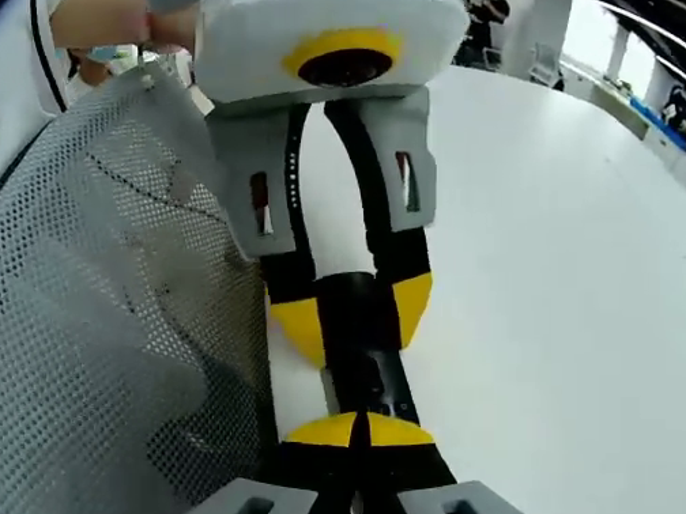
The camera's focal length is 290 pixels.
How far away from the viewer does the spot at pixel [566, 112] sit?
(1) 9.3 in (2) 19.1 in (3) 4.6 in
2
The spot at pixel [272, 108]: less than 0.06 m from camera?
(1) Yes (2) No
2
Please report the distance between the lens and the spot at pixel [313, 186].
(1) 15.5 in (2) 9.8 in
2
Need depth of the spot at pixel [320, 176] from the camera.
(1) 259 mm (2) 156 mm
1
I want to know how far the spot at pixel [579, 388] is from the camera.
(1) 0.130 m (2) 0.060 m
1
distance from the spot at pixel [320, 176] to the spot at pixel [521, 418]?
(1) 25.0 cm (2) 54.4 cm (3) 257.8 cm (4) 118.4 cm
1
